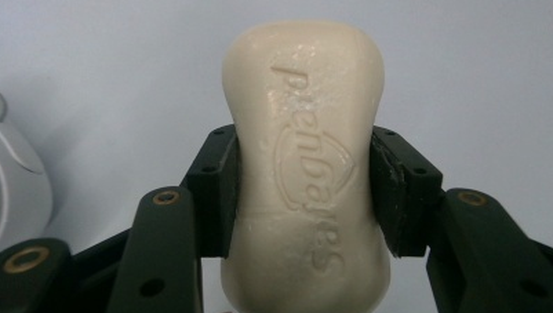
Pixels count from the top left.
- Please tell me the depth of point (24,163) as seen from the camera. No need to be exact. Tell me briefly.
- Depth: 149 millimetres.
- Who is nearer to the camera, point (17,61) or point (305,138)? Tell me briefly.
- Point (305,138), by the look of it.
- Guess how far point (330,69) is from the lens. No need to be exact. Tell me briefly.
- Close to 91 millimetres.
- Does point (151,217) appear closer to the camera than point (98,173) in this picture? Answer yes or no.
- Yes
- please estimate depth for point (200,58)
No need to be exact. Tell me briefly.
- Roughly 205 millimetres.
- how far away is point (17,61) from point (200,58)
No need to be exact. Tell me briefly.
- Around 125 millimetres.
